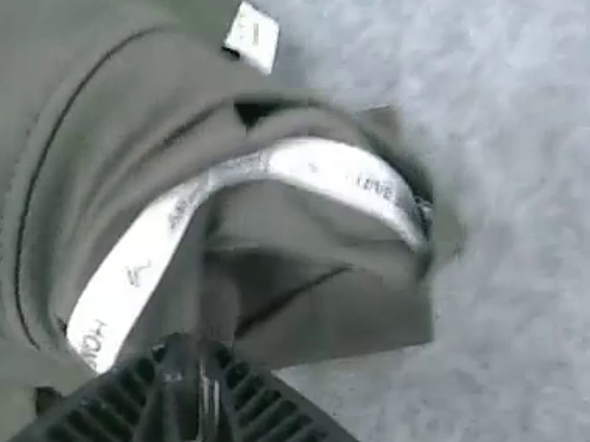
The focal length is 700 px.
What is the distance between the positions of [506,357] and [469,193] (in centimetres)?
5.2

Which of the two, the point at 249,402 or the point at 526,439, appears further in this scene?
the point at 526,439

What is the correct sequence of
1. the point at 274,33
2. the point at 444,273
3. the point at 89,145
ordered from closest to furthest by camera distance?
1. the point at 89,145
2. the point at 274,33
3. the point at 444,273

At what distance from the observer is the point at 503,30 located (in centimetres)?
20.8

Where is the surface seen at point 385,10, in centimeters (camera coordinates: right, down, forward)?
(2.5, -5.8, 19.8)

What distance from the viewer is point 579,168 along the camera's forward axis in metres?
0.218

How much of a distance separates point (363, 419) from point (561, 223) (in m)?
0.084

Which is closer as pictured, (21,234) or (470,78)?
(21,234)

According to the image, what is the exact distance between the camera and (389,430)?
0.209 m

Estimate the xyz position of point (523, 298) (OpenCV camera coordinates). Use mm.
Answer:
(69, 23, 217)

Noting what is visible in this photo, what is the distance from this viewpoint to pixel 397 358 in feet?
0.682

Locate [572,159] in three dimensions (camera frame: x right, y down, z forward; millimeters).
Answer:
(82, -18, 217)

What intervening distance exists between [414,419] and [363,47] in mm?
109

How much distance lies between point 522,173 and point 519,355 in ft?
0.181

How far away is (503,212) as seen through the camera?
0.212 meters

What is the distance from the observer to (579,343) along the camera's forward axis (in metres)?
0.223

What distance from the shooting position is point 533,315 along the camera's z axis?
0.218 meters

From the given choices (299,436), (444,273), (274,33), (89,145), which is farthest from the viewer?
(444,273)

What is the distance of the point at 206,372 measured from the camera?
12.2 centimetres

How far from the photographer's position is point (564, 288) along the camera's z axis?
0.722 feet

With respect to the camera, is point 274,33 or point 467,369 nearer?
point 274,33

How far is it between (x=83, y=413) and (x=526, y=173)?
0.155 metres
